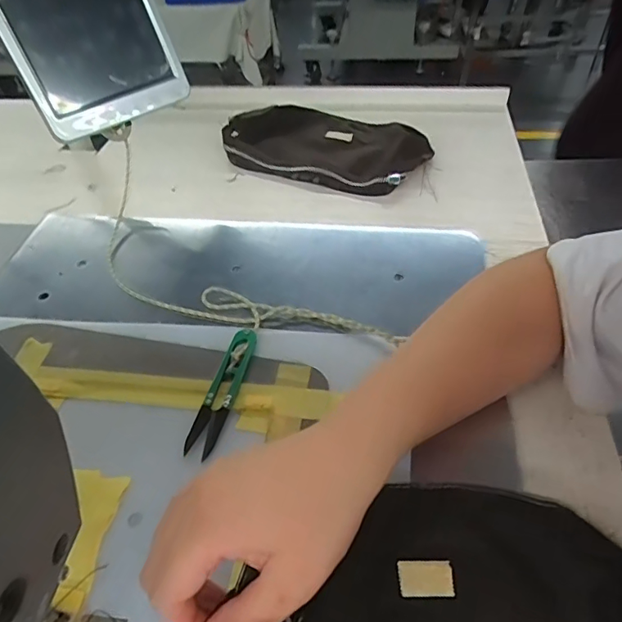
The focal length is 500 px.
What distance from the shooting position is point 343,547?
0.740ft

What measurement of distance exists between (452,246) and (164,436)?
31.1 cm

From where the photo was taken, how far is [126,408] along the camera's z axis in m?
0.365

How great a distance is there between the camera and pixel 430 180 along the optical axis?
57.0 centimetres

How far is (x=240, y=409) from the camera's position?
1.179ft

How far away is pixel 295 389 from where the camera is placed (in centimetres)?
36.5

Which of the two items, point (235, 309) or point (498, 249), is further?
point (498, 249)

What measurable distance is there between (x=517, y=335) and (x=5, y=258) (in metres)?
0.473

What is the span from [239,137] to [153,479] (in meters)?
0.462

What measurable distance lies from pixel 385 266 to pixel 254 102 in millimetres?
431

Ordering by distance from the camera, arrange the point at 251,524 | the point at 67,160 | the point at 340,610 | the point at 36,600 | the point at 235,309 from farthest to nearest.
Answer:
the point at 67,160 → the point at 235,309 → the point at 340,610 → the point at 251,524 → the point at 36,600

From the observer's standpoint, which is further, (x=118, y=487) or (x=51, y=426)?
(x=118, y=487)

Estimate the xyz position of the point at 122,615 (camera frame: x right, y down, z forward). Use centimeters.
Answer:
(-10.3, 16.7, 27.5)

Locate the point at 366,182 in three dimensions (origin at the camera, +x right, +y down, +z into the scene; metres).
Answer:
(0.062, -0.145, 0.563)

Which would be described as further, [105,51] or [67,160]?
[67,160]

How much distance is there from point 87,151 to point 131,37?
0.773 ft

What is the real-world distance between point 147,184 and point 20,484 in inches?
20.57

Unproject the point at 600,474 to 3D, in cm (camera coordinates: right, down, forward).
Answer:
(18.8, 10.6, 32.6)

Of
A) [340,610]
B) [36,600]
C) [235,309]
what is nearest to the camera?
[36,600]

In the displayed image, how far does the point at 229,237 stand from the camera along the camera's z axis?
47.9cm

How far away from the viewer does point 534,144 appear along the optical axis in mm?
1989

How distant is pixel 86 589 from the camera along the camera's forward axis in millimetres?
283

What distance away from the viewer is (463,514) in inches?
11.45
